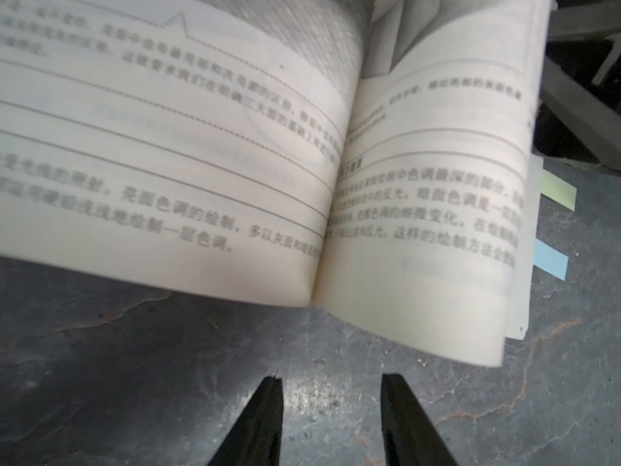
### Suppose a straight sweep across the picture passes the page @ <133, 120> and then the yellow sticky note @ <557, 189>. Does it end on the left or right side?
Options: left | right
right

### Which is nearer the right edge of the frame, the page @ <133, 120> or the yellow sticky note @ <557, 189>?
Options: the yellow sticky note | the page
the yellow sticky note

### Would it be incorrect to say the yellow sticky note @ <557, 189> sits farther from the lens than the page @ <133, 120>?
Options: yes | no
no

